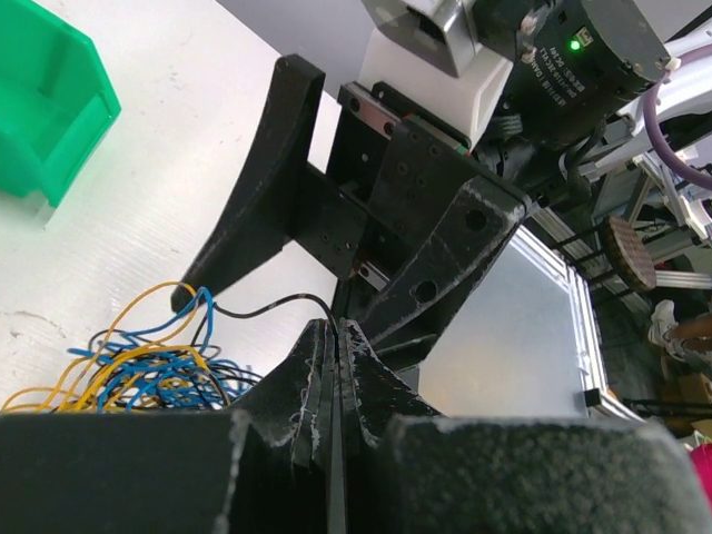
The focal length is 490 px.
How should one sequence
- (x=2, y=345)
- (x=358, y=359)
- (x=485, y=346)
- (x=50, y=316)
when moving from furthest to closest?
(x=485, y=346)
(x=50, y=316)
(x=2, y=345)
(x=358, y=359)

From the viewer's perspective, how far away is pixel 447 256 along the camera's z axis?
180 mm

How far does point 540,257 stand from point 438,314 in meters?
0.779

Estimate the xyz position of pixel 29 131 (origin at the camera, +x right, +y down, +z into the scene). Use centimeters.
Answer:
(-26.5, -11.0, 38.1)

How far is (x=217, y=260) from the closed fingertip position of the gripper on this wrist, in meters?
0.086

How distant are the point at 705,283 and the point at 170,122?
3297 mm

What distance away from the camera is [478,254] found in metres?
0.174

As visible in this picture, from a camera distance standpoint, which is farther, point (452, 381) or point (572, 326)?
point (572, 326)

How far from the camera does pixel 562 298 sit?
913mm

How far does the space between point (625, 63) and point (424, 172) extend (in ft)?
0.309

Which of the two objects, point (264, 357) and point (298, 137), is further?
point (264, 357)

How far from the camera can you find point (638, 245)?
2.029m

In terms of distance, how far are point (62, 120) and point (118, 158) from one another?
0.171 ft

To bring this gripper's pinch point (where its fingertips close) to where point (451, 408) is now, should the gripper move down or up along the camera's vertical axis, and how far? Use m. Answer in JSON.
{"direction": "down", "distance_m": 0.148}

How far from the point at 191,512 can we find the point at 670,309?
12.070 feet

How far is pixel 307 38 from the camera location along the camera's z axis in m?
0.685

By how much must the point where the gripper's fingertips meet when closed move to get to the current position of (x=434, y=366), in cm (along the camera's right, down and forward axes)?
(10.1, 10.1, 43.8)

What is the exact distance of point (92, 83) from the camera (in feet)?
1.259

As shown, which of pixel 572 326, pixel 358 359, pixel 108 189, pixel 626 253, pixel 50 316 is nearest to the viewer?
pixel 358 359

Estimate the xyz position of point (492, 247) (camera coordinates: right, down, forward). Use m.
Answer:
(0.048, -0.007, 0.173)

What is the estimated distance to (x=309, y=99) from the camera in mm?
201

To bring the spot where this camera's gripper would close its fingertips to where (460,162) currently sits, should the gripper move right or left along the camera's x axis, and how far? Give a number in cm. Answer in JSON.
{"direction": "right", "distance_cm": 4.5}

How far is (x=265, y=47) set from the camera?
2.136 feet

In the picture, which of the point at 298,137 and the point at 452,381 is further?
the point at 452,381

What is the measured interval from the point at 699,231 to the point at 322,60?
2.048 meters

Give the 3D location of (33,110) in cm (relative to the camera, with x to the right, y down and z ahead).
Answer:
(-26.8, -13.0, 39.1)

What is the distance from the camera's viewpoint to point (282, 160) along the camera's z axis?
0.679 feet
